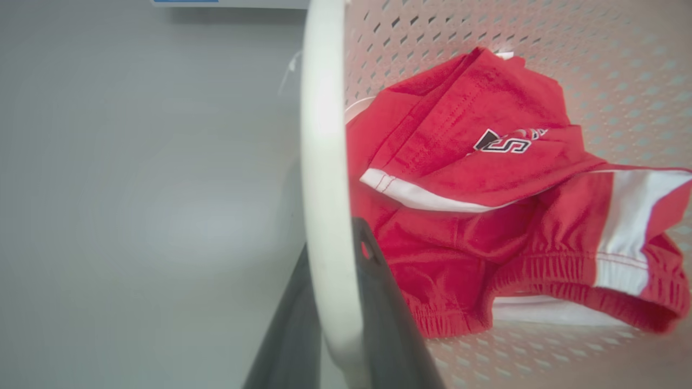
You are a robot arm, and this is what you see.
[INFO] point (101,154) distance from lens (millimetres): 206
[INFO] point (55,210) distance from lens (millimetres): 197
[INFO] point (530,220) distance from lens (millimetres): 163
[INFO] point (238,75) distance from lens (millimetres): 230
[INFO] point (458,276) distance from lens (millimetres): 182
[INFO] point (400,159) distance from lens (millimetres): 189
